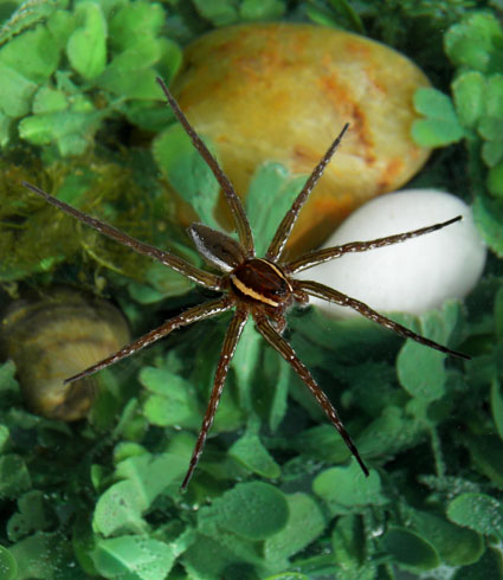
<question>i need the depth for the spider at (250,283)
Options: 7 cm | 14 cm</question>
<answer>14 cm</answer>
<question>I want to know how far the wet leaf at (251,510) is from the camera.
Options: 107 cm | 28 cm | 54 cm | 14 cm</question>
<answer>14 cm</answer>
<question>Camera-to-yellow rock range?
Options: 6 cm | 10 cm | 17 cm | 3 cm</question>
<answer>17 cm</answer>
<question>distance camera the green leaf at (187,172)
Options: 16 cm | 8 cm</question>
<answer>16 cm</answer>
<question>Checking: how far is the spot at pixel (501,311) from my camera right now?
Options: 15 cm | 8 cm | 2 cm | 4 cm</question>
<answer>15 cm</answer>
